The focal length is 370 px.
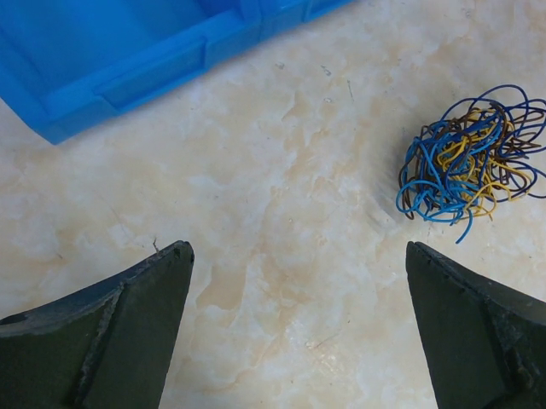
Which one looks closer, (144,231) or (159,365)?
(159,365)

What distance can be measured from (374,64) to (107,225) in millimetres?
244

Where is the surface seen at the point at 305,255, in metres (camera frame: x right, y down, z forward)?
(0.025, 0.038, 0.275)

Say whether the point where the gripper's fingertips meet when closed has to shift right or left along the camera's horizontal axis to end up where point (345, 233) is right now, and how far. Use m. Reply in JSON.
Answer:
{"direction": "right", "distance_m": 0.046}

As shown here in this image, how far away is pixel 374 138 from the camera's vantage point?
0.296 metres

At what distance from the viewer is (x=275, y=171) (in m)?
0.281

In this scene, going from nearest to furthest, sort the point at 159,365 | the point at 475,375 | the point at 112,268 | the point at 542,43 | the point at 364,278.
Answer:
the point at 475,375 < the point at 159,365 < the point at 112,268 < the point at 364,278 < the point at 542,43

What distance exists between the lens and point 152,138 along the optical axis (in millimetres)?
273

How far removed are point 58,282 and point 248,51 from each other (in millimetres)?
215

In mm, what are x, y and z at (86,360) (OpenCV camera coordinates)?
(-39, 33, 80)

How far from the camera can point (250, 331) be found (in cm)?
26.2

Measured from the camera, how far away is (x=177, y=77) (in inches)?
10.02

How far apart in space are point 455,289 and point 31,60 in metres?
0.298

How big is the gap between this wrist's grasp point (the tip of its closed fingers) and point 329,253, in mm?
134

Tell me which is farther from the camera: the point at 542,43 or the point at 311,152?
the point at 542,43

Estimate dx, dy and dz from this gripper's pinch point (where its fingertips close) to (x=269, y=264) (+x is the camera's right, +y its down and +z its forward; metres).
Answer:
(-0.013, 0.025, 0.122)

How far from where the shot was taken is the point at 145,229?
0.862ft

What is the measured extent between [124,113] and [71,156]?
0.153ft

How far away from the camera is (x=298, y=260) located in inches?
10.77

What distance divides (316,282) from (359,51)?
0.195 m

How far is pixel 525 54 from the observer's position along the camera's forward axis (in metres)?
0.330

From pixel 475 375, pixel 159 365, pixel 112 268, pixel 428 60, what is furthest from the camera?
pixel 428 60

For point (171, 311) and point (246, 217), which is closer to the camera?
point (171, 311)

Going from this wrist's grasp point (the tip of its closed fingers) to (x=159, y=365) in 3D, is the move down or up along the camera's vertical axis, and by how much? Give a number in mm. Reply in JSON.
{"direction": "down", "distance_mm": 32}

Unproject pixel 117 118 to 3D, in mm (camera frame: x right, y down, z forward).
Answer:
(-112, -62, 272)

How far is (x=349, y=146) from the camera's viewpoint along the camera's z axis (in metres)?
0.292

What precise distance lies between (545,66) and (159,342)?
404 mm
